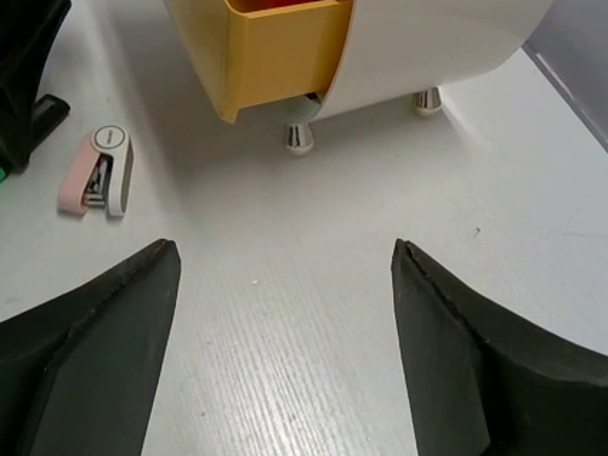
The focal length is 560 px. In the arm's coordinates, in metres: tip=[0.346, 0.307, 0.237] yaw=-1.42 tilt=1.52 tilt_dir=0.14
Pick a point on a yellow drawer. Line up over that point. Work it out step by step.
Yellow drawer: at (261, 20)
Spot straight below the gripper: (229, 441)
Gap right in the image ≈ -0.010 m (as if seen from straight overhead; perspective puts the point's pixel right of the landing spot)
Gap up in the image ≈ 0.155 m
Image right, in the arm's axes = (cos(yaw), sin(yaw)) = (cos(-1.42), sin(-1.42)) = (0.150, -0.989)
Image up, in the arm's axes = (-sin(yaw), cos(yaw)) = (0.989, 0.150)
Move = gap right * image right + gap up * image up = -0.010 * (0.150, -0.989) + 0.155 * (0.989, 0.150) = (0.152, 0.033) m
New position = tip + move = (0.346, 0.307) + (0.152, 0.033) = (0.498, 0.340) m
Length of the move = sqrt(0.152^2 + 0.033^2) = 0.156 m
Lined up before moving (within 0.02 m)? 0.156 >= 0.02, so no
